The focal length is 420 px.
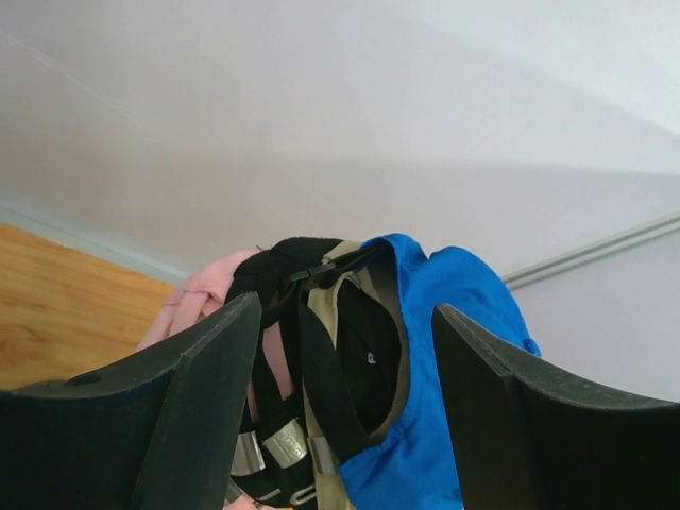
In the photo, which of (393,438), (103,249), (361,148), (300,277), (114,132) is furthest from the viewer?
(103,249)

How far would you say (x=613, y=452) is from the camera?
51mm

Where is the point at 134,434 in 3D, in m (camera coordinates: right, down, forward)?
(-0.033, 0.027, 0.064)

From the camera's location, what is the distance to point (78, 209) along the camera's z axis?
56.6 cm

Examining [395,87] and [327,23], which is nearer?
[327,23]

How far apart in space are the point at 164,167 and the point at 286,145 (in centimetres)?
15.8

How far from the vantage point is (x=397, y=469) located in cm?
18.1

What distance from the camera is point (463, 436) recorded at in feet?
0.353

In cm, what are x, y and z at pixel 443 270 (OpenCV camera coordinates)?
(5.5, 0.7, 23.6)

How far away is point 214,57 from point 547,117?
42.0 centimetres

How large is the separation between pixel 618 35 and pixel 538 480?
553 millimetres

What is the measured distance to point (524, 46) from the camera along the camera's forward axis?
451 mm

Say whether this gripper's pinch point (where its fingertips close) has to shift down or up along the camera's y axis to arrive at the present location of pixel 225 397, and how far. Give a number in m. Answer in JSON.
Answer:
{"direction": "down", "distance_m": 0.019}

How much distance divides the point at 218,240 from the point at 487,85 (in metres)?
0.450

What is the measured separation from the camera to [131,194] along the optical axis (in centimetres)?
55.5

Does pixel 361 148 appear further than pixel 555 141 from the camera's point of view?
No

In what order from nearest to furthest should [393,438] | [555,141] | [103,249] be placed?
[393,438] → [555,141] → [103,249]

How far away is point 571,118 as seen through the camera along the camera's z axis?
549mm

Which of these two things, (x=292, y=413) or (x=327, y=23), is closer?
(x=292, y=413)

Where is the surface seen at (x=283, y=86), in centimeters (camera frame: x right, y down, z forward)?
(-6.9, -18.7, 45.0)

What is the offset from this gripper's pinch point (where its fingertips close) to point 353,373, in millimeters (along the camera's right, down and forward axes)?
(4, 39, 58)

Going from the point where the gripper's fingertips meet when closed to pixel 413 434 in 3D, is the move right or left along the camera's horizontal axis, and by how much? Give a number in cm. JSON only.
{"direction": "right", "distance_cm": 3.0}

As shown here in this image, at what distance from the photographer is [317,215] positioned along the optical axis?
25.48 inches

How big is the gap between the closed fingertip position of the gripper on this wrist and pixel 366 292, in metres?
0.076

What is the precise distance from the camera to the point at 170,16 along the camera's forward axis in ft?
1.223

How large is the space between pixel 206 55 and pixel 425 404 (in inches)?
15.34

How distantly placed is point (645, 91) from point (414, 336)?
543mm
